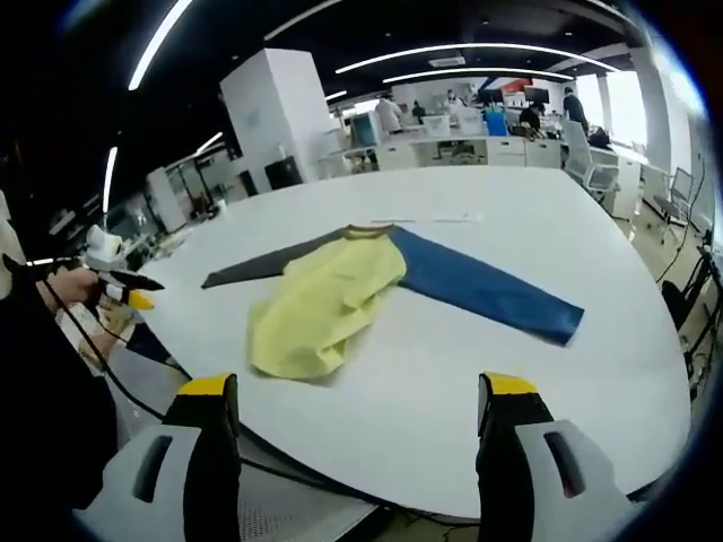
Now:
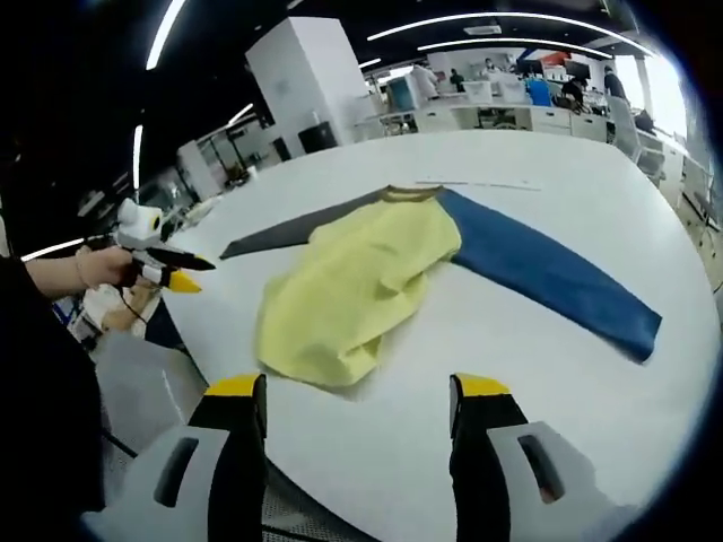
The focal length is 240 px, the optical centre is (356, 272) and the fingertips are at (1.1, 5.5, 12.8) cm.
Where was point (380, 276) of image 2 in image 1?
[342, 297]
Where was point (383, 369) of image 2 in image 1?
[349, 364]
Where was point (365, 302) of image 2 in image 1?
[332, 316]
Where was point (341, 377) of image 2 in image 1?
[319, 369]
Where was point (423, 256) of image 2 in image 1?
[375, 282]
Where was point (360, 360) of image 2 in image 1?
[331, 357]
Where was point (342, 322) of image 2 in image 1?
[316, 333]
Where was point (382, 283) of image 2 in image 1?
[344, 303]
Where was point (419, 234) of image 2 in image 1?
[373, 265]
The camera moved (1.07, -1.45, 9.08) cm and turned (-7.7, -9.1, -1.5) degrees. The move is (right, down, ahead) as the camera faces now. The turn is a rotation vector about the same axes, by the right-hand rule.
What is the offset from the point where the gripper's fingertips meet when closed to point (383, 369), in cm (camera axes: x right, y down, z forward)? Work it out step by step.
Same point in image 1: (349, 364)
Lens distortion: small
Corrected for the turn = (349, 364) rotated by (7.7, 9.1, 1.5) degrees = (385, 329)
Disparity in y = 329 − 369 = -40 px
Pixels from centre = 329 − 272 = 57 px
Depth = (focal length × move down − pixels from centre × move ahead) / disparity = (240 × (-1.45) − 57 × 9.08) / (-40) = (-348 − 517.56) / (-40) = -865.56 / (-40) = 21.6 cm
Right of the camera ≈ 2.6 cm
Down from the camera ≈ 9.4 cm
Offset = (right, down, depth) − fingertips = (2.6, 9.4, 21.6) − (1.1, 5.5, 12.8) = (1.5, 3.9, 8.8) cm
Between the fingers? no
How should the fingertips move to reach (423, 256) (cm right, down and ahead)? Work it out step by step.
Same point in image 1: (375, 282)
Lens distortion: small
Corrected for the turn = (375, 282) rotated by (7.7, 9.1, 1.5) degrees = (415, 250)
Disparity in x = 415 − 423 = -8 px, too small to triangulate
Depth by eye ≈ 30.1 cm
Right of the camera ≈ 8.6 cm
Down from the camera ≈ -2.0 cm
Offset = (right, down, depth) − fingertips = (8.6, -2.0, 30.1) − (1.1, 5.5, 12.8) = (7.5, -7.5, 17.3) cm
Between the fingers? no
